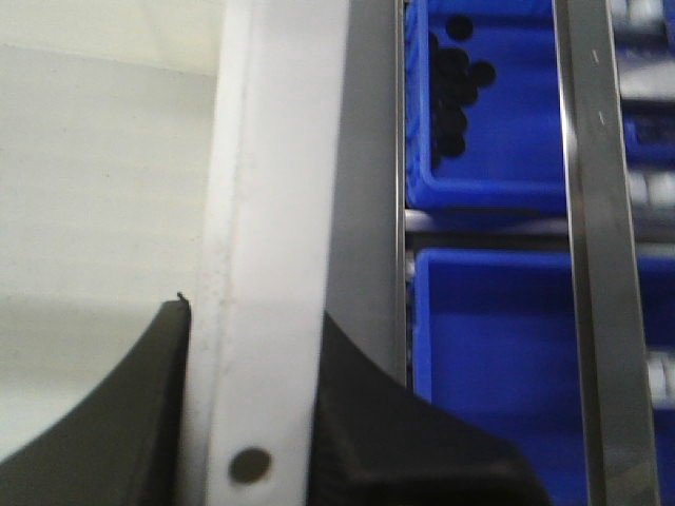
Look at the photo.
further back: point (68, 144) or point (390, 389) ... point (68, 144)
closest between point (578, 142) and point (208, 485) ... point (208, 485)
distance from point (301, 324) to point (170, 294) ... 245 millimeters
